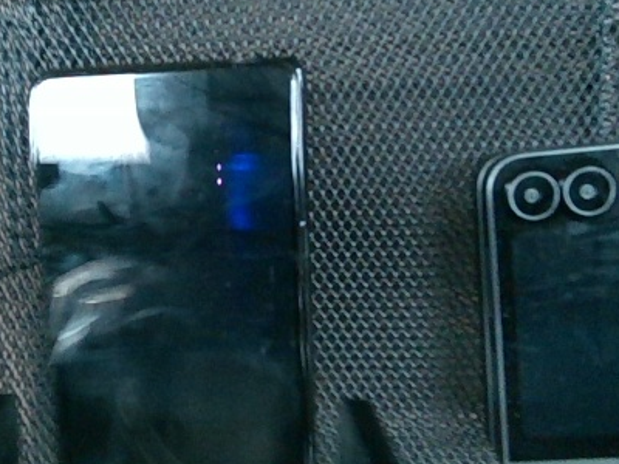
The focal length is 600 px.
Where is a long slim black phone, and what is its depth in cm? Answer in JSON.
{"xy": [174, 291], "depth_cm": 15.5}
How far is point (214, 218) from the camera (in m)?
0.15
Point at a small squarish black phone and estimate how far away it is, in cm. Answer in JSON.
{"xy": [607, 307], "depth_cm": 14.7}
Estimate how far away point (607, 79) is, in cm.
26.8
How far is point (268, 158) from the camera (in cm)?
15.1
